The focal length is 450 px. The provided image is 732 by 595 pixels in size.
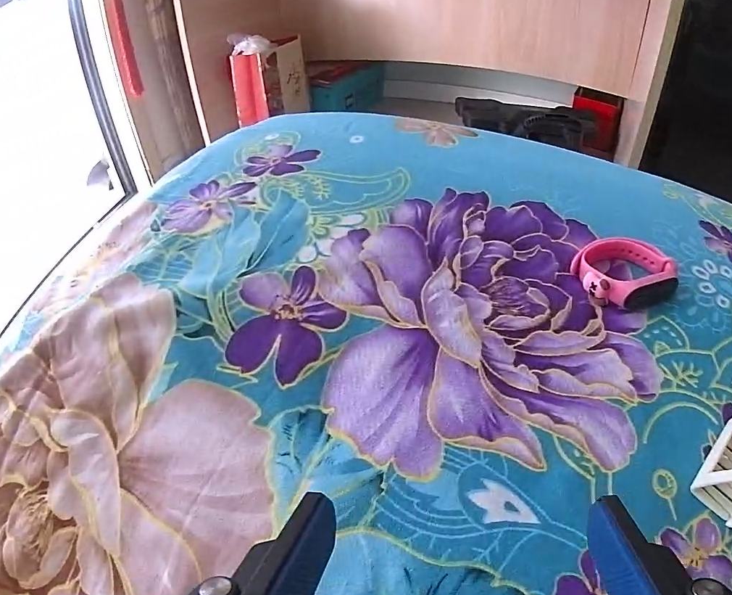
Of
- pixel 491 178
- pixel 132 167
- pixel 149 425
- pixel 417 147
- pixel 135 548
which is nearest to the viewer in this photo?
pixel 135 548

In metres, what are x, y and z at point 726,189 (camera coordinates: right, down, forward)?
(0.956, -0.360, 0.913)

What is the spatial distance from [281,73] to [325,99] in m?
0.23

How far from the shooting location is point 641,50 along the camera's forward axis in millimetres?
931

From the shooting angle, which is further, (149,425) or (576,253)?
(576,253)

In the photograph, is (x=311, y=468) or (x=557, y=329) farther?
(x=557, y=329)

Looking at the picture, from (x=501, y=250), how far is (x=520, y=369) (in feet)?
0.29

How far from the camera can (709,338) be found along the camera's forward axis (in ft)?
0.65

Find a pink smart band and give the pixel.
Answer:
(625, 275)

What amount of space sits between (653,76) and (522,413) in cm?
83.7

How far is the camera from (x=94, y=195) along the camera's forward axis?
152.6cm

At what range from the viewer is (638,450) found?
0.16 meters

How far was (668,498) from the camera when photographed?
14.2 cm

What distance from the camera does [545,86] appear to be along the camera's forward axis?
131.6 cm

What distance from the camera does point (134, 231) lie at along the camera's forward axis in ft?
1.05

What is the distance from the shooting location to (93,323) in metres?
0.24

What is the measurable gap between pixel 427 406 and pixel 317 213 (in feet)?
0.55

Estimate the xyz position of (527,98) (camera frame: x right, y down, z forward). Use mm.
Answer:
(521, -723, 1386)
